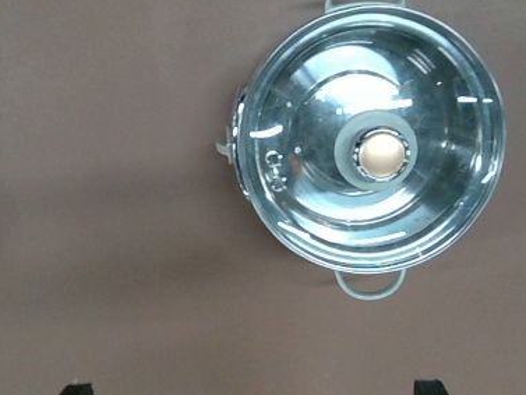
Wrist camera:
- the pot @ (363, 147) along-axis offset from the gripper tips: 0.280 m
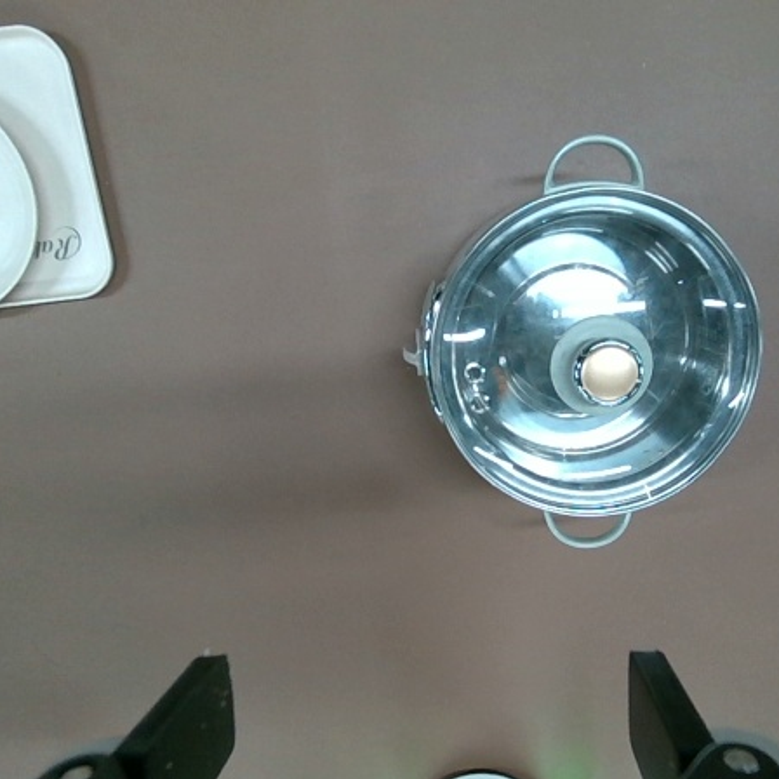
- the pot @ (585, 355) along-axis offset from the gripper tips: 0.289 m
